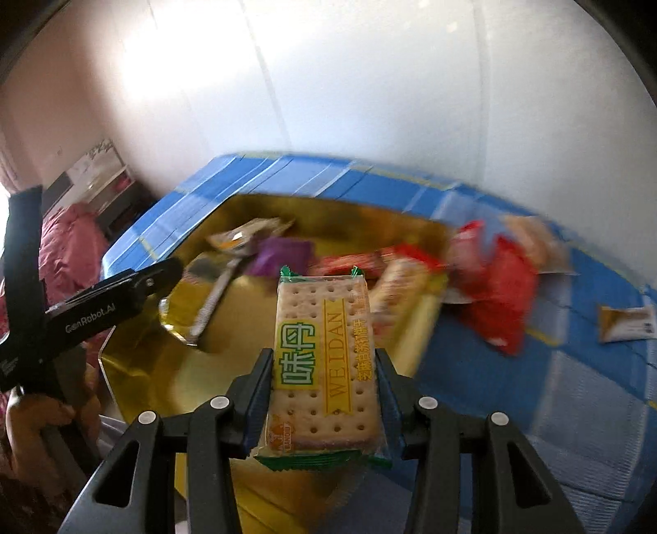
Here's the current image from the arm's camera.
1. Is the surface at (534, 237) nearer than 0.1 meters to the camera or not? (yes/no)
No
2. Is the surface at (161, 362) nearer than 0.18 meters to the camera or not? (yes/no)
No
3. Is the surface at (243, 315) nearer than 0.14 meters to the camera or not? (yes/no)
No
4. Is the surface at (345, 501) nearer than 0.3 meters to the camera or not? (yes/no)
Yes
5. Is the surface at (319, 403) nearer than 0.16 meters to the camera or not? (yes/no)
Yes
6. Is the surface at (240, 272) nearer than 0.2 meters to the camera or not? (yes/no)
No
